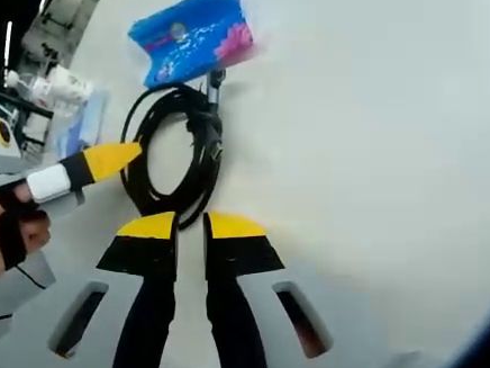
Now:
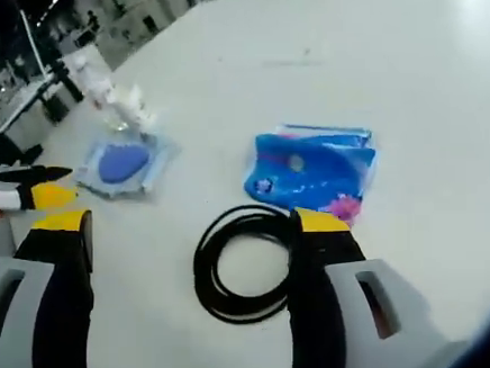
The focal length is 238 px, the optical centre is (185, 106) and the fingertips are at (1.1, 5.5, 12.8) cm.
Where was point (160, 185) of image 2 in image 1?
[102, 133]
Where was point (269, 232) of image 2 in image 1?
[179, 109]
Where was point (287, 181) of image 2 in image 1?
[178, 53]
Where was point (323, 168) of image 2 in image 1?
[202, 18]
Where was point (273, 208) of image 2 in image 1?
[172, 85]
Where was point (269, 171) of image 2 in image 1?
[162, 57]
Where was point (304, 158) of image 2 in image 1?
[182, 22]
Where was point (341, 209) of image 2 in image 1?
[232, 43]
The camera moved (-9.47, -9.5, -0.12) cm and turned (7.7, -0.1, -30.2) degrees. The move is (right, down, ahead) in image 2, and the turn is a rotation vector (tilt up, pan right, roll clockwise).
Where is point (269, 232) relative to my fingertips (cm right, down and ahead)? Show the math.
In image 1: (179, 109)
Lens distortion: too large to triangulate
Depth by eye ≈ 19.2 cm
Right of the camera ≈ 7.9 cm
Down from the camera ≈ 11.9 cm
Offset = (right, down, depth) - fingertips = (7.9, 11.9, 19.2) - (1.1, 5.5, 12.8) = (6.8, 6.4, 6.4) cm
Is that point where the fingertips would close? no
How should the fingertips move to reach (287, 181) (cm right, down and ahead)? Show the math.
In image 1: (178, 53)
Lens distortion: too large to triangulate
Depth by eye ≈ 22.5 cm
Right of the camera ≈ 10.7 cm
Down from the camera ≈ 8.0 cm
Offset = (right, down, depth) - fingertips = (10.7, 8.0, 22.5) - (1.1, 5.5, 12.8) = (9.6, 2.5, 9.7) cm
Is that point where the fingertips would close? no
